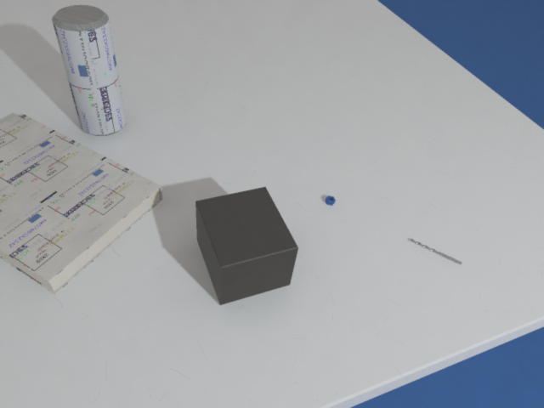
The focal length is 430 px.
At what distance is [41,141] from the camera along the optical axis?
1.528 feet

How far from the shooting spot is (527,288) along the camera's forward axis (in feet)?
1.376

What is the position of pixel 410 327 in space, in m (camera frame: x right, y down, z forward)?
(0.121, 0.108, 0.377)

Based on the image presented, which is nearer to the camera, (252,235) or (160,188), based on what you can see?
(252,235)

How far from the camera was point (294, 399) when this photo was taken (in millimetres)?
326

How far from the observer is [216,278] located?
36.2cm

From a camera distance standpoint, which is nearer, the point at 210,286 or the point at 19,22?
the point at 210,286

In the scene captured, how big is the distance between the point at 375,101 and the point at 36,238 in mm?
467

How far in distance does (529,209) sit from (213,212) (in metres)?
0.369

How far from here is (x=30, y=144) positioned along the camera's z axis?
46.0 cm

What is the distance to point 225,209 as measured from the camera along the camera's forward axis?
37.5 cm

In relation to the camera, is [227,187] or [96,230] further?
[227,187]

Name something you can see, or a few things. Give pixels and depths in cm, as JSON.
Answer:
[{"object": "box", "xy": [245, 244], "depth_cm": 35.1}, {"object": "can", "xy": [91, 68], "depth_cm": 44.7}, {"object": "book", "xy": [62, 202], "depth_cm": 41.0}]

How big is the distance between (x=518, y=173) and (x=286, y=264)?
356 mm

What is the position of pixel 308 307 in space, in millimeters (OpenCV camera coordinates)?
(32, 91, 381)

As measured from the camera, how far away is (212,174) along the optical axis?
48.6 centimetres

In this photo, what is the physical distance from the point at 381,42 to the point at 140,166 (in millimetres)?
501

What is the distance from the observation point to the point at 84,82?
0.456m
